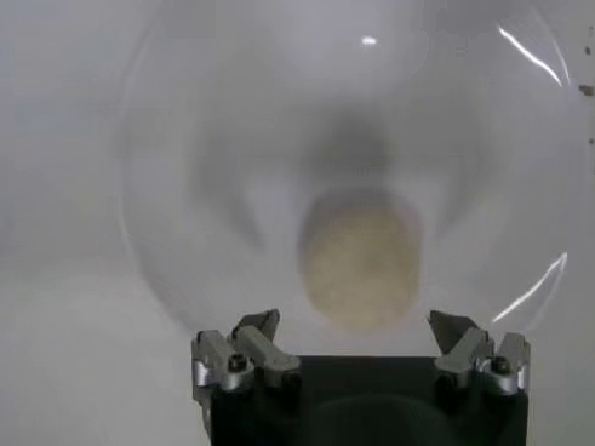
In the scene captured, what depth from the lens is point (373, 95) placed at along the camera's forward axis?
0.27 metres

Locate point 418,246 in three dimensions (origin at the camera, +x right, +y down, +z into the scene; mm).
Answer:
(87, 17, 278)

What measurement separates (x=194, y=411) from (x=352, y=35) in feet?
0.93

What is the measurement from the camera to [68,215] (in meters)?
0.28

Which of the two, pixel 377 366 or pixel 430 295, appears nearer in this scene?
pixel 377 366

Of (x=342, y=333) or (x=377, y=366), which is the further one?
(x=342, y=333)

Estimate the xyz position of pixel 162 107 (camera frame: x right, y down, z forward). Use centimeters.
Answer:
(-8.4, -7.3, 26.1)

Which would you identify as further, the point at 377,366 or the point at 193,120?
the point at 193,120

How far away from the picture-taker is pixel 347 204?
276 mm

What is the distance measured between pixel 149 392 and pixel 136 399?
0.01m

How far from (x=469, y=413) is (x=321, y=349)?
15.7 cm

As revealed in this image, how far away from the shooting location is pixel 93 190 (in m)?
0.28

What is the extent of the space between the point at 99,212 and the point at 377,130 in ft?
0.65

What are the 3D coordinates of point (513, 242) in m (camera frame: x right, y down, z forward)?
(0.160, 0.015, 0.279)

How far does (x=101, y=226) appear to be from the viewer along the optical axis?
0.28m

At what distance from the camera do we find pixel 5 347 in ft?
0.93

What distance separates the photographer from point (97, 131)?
278mm

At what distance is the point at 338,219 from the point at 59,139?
0.19 meters

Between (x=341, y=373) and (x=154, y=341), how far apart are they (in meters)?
0.17

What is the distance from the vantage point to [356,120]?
0.27 meters

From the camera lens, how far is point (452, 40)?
268 millimetres
